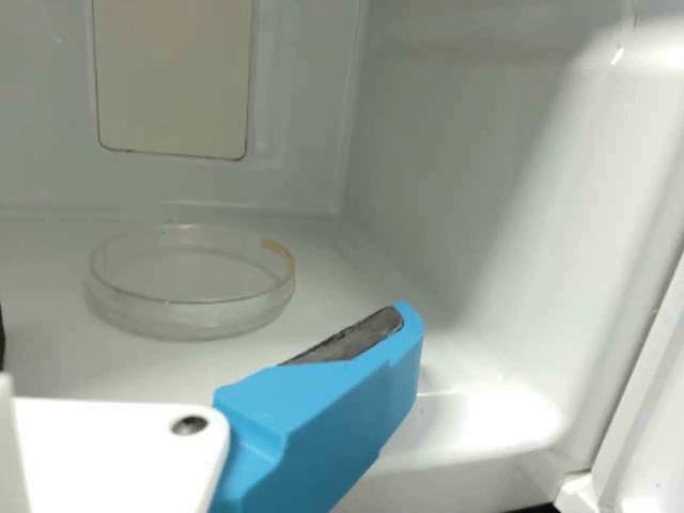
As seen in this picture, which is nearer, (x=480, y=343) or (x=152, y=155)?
(x=480, y=343)

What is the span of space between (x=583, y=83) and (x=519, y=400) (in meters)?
0.12

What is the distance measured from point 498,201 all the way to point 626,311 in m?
0.07

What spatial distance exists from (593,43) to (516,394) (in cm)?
13.4

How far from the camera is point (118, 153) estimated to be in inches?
13.18

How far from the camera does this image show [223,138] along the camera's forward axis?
347 mm

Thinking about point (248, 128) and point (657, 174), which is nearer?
point (657, 174)

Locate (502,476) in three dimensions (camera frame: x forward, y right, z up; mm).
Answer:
(173, 57, -79)

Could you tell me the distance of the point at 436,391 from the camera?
7.61 inches

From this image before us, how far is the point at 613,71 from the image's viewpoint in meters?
0.16

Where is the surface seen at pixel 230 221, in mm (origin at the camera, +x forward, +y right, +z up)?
(355, -82, 25)

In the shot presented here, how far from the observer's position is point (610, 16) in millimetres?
164

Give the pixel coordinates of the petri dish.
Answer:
(193, 316)

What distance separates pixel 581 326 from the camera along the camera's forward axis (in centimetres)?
17.1

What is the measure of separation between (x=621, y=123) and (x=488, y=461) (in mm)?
122

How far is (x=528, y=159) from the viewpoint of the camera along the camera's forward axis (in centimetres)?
20.0

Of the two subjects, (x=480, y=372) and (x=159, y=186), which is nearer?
(x=480, y=372)

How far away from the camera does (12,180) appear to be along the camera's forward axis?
1.065 feet
